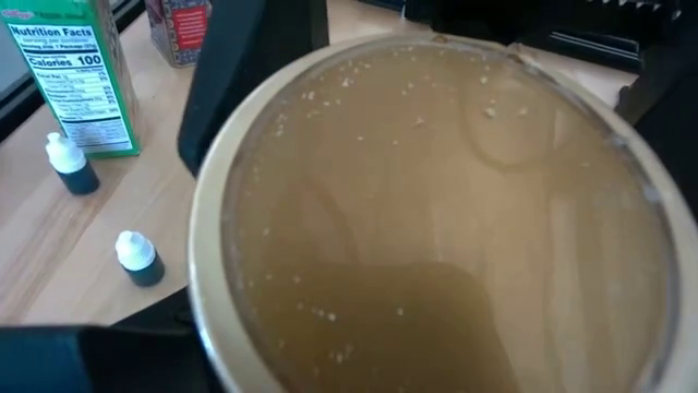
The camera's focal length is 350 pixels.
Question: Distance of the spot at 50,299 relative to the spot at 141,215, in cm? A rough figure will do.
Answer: 7 cm

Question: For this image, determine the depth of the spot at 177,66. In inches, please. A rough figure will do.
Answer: 13 in

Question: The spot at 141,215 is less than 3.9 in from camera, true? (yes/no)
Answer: no

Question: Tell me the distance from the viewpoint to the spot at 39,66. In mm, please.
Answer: 198 mm

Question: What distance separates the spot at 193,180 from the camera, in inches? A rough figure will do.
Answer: 11 in

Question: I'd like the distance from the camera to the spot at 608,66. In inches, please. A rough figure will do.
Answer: 21 in

